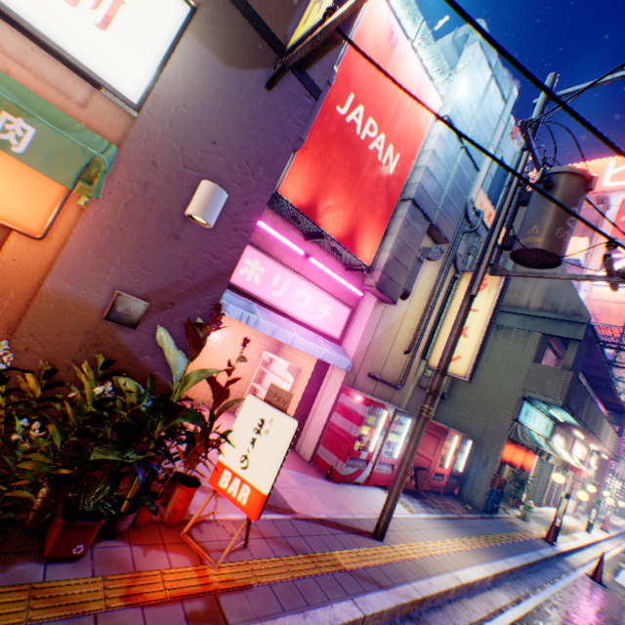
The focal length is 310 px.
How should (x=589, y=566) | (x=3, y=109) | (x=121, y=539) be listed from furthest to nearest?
(x=589, y=566) > (x=121, y=539) > (x=3, y=109)

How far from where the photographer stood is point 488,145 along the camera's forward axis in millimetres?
9891

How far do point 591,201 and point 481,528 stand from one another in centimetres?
3472

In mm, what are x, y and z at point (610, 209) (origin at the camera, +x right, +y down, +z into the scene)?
(28745, -9927, 30109)

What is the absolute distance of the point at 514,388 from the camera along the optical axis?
36.8 feet

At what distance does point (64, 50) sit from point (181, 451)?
408 cm

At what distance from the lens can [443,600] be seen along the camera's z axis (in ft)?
16.0

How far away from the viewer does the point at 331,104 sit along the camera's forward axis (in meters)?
6.30

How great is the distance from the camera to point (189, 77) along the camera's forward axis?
334 centimetres

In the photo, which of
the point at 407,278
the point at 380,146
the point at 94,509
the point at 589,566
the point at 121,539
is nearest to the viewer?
the point at 94,509

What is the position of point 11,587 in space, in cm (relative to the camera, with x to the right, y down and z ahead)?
(-223, 203, 231)

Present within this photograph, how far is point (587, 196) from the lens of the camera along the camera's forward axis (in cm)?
2997

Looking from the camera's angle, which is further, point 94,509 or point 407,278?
point 407,278

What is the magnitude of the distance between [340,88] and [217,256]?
195 inches

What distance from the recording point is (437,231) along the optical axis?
880cm

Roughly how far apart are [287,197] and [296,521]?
5.61 metres

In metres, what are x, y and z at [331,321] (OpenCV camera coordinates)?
(0.49, 0.24, 8.10)

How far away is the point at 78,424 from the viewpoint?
2.65m

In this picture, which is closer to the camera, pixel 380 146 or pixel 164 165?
pixel 164 165

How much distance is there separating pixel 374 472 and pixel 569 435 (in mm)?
14508

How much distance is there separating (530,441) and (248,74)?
1260 cm

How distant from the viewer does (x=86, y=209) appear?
300cm

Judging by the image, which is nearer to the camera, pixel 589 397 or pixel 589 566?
pixel 589 566
